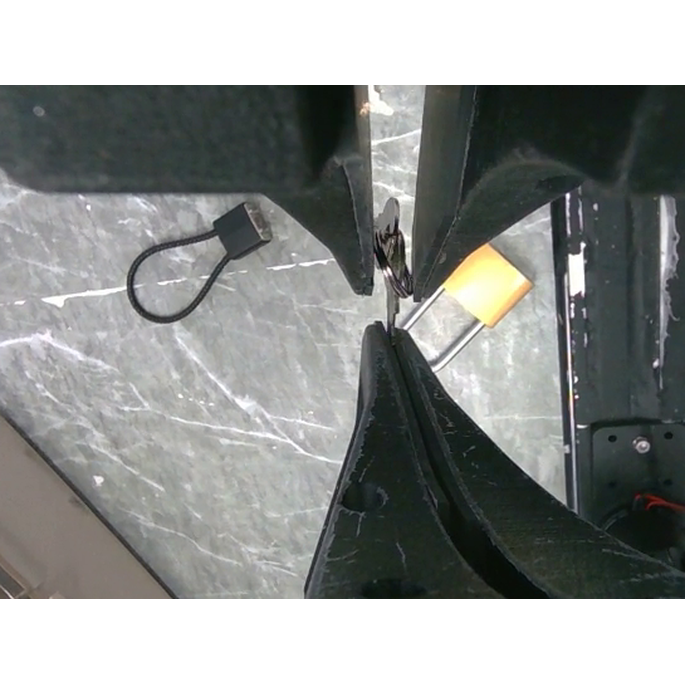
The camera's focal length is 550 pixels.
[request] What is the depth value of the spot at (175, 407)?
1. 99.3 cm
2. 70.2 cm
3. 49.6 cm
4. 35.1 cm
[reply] 3
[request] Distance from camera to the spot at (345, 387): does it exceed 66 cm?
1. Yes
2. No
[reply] 2
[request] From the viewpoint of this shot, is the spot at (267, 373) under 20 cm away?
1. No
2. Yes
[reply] 1
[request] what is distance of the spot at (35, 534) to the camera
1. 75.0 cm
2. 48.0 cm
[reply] 2
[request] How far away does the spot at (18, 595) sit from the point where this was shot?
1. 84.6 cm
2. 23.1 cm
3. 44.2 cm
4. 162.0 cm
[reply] 3
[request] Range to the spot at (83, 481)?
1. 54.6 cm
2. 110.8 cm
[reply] 1
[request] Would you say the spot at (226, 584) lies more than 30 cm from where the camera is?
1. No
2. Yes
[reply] 2
